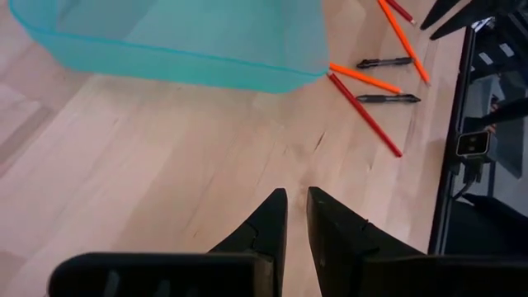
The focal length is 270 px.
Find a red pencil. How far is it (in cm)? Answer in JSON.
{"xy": [345, 91], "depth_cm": 37.1}
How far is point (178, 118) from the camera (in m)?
0.27
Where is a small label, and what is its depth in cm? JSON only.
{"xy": [483, 54], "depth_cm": 71.1}
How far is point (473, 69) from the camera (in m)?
0.76
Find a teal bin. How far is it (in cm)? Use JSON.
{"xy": [228, 44], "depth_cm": 31.0}
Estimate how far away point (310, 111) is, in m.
0.34
